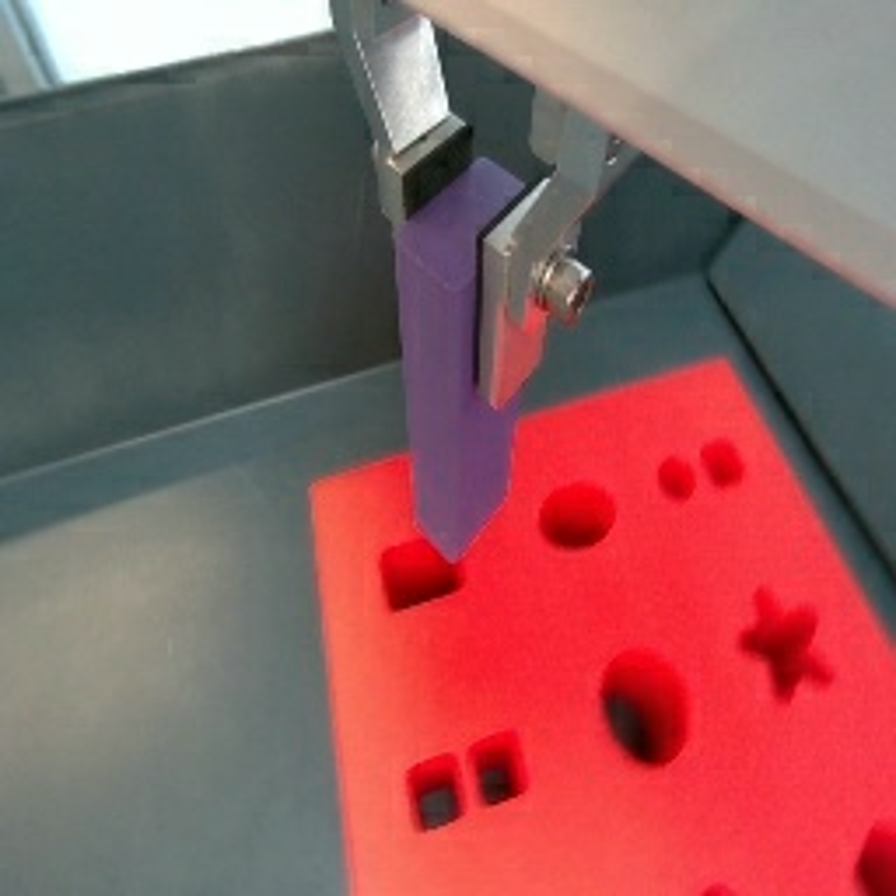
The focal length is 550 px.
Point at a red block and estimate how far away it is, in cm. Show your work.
Position in the image: (659, 670)
Edge pixels: (332, 675), (872, 621)
Span in pixels = √((872 - 332)² + (675 - 621)²) = 543 px
Real span ≈ 23.0 cm
Depth = focal length × real span / span in pixels = 550 × 23.0 / 543 = 23.3 cm
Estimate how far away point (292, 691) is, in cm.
27.4
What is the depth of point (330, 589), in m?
0.245
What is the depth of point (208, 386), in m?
0.341
